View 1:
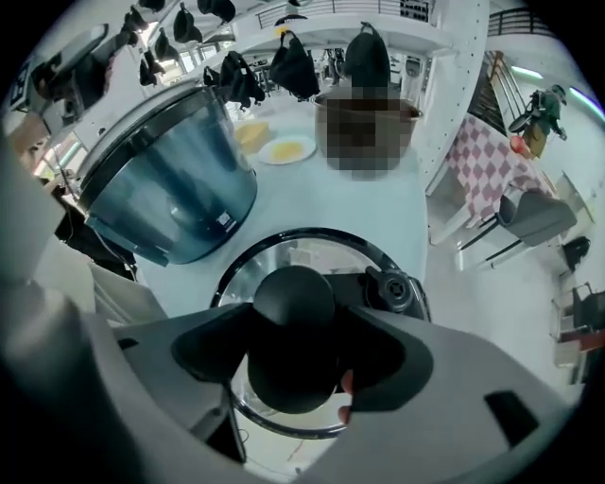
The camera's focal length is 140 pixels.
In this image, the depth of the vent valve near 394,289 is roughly 0.091 m.
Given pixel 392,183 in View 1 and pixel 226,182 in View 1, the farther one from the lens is pixel 392,183 in View 1.
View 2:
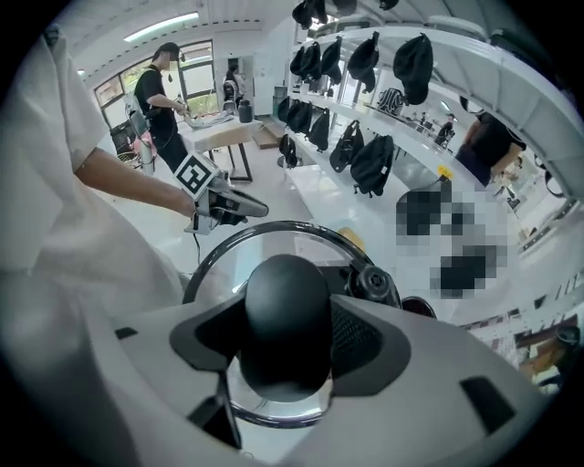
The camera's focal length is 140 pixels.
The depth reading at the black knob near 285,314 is 0.088 m.
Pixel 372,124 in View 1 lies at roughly 0.157 m from the camera.
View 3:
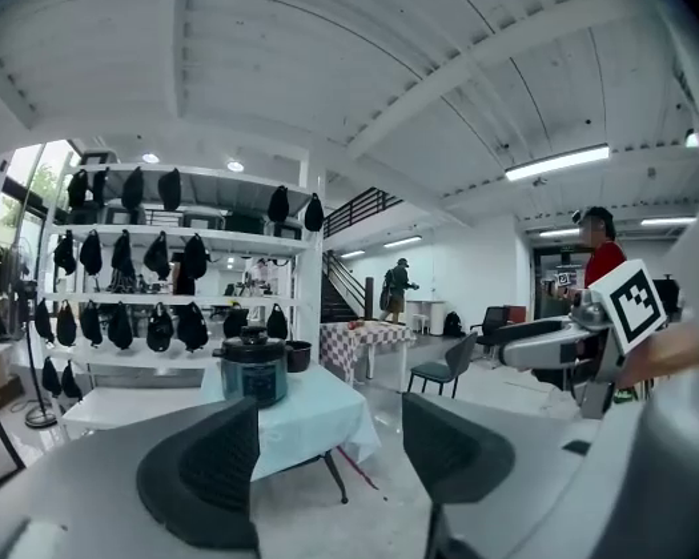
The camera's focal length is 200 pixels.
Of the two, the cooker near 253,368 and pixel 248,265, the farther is pixel 248,265.
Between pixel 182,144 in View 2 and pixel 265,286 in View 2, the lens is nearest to pixel 265,286 in View 2.
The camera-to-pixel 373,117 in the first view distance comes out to 0.145 m.
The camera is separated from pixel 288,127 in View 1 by 0.445 m.
